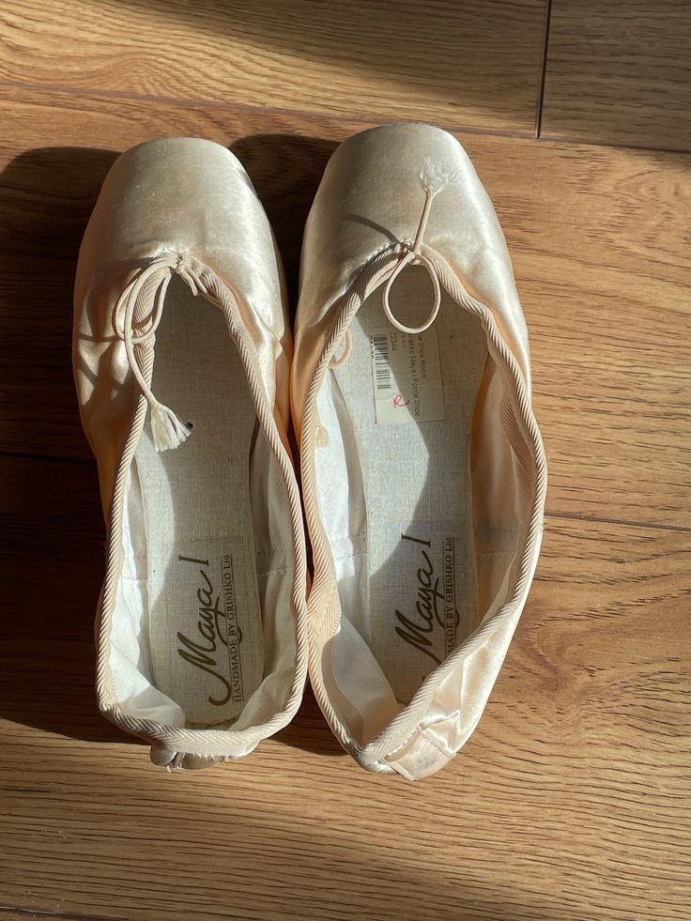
the satin pointe shoe at (413, 448), width
A. 30mm B. 85mm C. 50mm
B
How far does the satin pointe shoe at (413, 448) extend at its longest?
A. 409mm B. 130mm C. 230mm D. 73mm
C
Is the canvas insole at (203, 519)'s width bigger than 20mm?
A. No B. Yes
B
Report the depth value at the canvas insole at (203, 519).
A. 1391mm B. 749mm C. 403mm
C
depth of the satin pointe shoe at (413, 448)
A. 144mm B. 243mm C. 411mm D. 85mm
C
